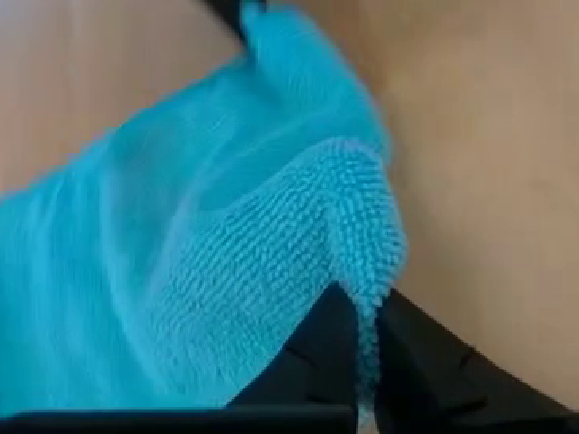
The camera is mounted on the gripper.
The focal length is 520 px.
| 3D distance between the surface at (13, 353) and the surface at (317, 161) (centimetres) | 15.0 |
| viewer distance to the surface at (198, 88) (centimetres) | 19.6 |
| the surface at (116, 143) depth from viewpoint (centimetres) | 20.5 |
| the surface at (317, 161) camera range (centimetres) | 14.2 |
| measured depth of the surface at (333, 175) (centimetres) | 13.5 |
